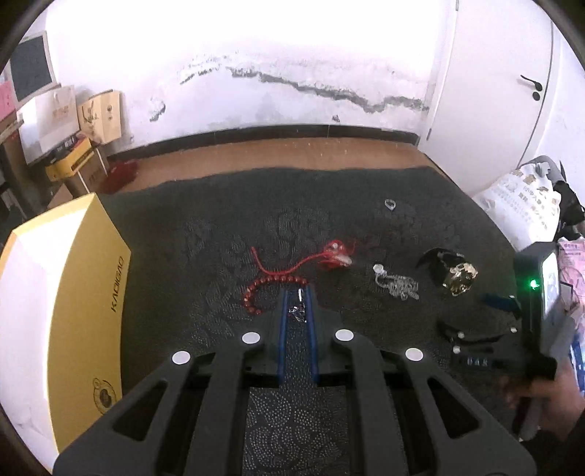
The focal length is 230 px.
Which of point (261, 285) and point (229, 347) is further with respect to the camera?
point (261, 285)

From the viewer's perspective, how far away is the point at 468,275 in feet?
0.693

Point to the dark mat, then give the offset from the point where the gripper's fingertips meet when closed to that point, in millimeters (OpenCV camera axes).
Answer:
(256, 227), offset (-50, -48, 171)

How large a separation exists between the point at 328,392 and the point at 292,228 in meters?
0.206

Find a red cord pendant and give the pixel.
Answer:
[334, 256]

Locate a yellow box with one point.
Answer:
(73, 293)

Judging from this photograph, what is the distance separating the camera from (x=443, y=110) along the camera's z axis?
1.185 meters

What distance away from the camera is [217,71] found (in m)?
1.035

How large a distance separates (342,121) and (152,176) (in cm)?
134.4

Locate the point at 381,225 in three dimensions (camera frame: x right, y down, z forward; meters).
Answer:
(0.131, -0.018, 0.316)

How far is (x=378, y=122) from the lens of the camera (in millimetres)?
1480

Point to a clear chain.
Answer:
[396,283]

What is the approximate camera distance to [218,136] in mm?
1361

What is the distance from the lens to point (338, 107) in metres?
1.361

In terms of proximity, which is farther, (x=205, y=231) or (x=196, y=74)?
(x=196, y=74)

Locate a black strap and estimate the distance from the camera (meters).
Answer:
[457,274], 0.213 meters

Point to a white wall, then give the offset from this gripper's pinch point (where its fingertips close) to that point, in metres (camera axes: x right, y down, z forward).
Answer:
(292, 73), offset (-0.003, -1.062, 1.011)

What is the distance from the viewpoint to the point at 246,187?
0.359m

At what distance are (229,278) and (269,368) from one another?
189 millimetres

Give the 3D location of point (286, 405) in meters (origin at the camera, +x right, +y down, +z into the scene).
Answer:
(-0.006, 0.151, 0.161)

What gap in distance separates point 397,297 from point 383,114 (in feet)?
5.447

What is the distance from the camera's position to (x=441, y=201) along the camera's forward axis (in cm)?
37.1
